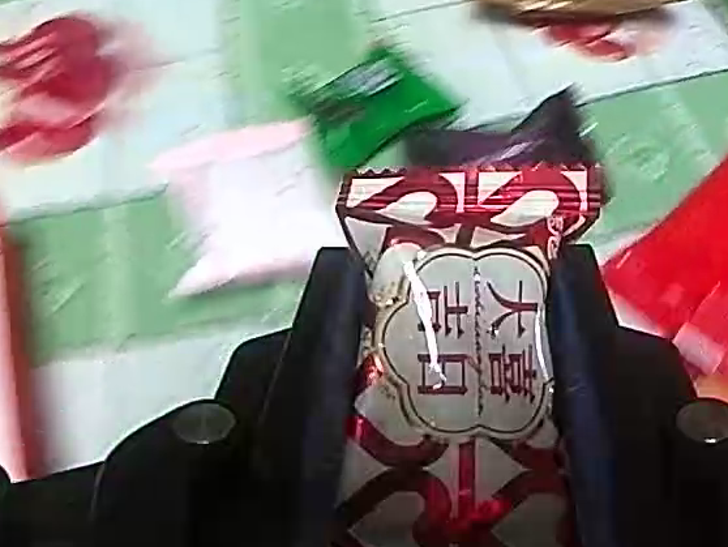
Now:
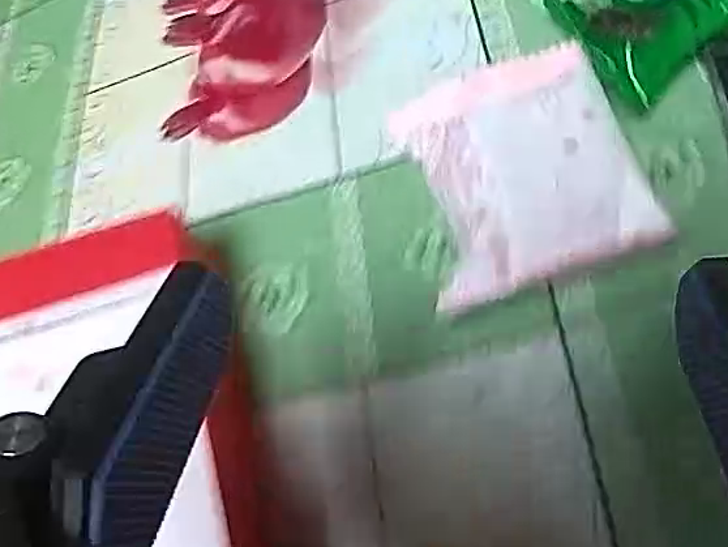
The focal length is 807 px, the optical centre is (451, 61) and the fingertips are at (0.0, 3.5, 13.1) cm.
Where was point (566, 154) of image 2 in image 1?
[277, 196]
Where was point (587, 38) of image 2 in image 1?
[311, 118]
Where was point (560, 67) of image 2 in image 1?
[286, 137]
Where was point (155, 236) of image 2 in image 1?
out of view
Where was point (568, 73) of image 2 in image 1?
[291, 142]
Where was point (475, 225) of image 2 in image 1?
[205, 238]
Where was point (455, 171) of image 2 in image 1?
[197, 200]
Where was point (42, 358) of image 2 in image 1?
out of view
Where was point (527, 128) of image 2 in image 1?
[253, 176]
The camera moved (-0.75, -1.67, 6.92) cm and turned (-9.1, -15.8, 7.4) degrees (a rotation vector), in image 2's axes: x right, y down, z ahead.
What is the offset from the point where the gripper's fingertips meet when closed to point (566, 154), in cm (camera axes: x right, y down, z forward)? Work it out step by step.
Match in image 1: (277, 196)
Lens distortion: small
Corrected for the turn = (277, 196) rotated by (9.1, 15.8, -7.4) degrees = (513, 71)
Shift in y = 71 - 154 = -83 px
Pixels from centre = 71 - 61 = 10 px
Depth = (focal length · move down - pixels from centre · move ahead) / shift = (807 · (-1.67) - 10 · 6.92) / (-83) = (-1347.69 - 69.2) / (-83) = -1416.89 / (-83) = 17.1 cm
Right of the camera = (x - centre x) · depth / focal length = (566 - 451) · 17.1 / 807 = 2.4 cm
Down from the camera = (y - centre y) · depth / focal length = (154 - 61) · 17.1 / 807 = 2.0 cm
From the fingertips = (right, down, depth) - fingertips = (2.4, 2.0, 17.1) - (0.0, 3.5, 13.1) = (2.4, -1.5, 4.0) cm
Between the fingers? no
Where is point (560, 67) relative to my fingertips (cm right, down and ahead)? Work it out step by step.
Match in image 1: (286, 137)
Lens distortion: small
Corrected for the turn = (286, 137) rotated by (9.1, 15.8, -7.4) degrees = (514, 14)
Shift in y = 14 - 67 = -53 px
Pixels from centre = 14 - 61 = -47 px
Depth = (focal length · move down - pixels from centre · move ahead) / shift = (807 · (-1.67) - (-47) · 6.92) / (-53) = (-1347.69 - (-325.24)) / (-53) = -1022.45 / (-53) = 19.3 cm
Right of the camera = (x - centre x) · depth / focal length = (560 - 451) · 19.3 / 807 = 2.6 cm
Down from the camera = (y - centre y) · depth / focal length = (67 - 61) · 19.3 / 807 = 0.1 cm
From the fingertips = (right, down, depth) - fingertips = (2.6, 0.1, 19.3) - (0.0, 3.5, 13.1) = (2.6, -3.4, 6.2) cm
Between the fingers? no
